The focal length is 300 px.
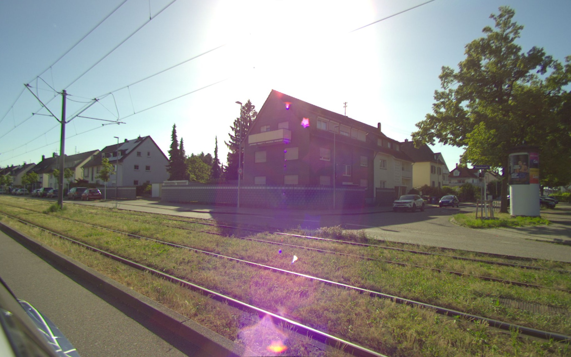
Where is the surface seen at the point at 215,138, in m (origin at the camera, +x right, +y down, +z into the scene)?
(-13.88, -8.06, 63.08)

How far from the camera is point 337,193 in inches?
1033

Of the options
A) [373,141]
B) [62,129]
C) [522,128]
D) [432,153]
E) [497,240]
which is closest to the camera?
[497,240]

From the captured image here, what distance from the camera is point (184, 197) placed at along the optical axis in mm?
31060

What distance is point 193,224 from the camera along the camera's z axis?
12.9 metres

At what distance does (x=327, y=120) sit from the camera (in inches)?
1214

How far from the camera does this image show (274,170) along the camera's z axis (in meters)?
31.3

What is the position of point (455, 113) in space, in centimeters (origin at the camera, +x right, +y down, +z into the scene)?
(1332, -474, 2263)

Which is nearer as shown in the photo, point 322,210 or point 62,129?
point 62,129

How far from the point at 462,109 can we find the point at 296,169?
1514cm

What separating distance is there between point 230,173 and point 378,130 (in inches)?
1053

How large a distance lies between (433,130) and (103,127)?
23.9 metres

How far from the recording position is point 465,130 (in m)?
21.8

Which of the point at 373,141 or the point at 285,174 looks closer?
the point at 285,174

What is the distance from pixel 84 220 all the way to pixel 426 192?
46.2m

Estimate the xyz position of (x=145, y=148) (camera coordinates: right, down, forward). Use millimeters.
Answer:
(-26691, -5635, 58635)

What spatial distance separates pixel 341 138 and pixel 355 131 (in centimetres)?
377

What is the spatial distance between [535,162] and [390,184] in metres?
24.0

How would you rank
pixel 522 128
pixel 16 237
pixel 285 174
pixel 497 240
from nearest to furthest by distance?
pixel 16 237 < pixel 497 240 < pixel 522 128 < pixel 285 174

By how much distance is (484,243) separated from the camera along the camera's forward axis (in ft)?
32.0

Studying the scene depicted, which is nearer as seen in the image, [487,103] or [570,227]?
[570,227]

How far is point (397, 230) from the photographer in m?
12.6

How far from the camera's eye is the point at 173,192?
32536 millimetres
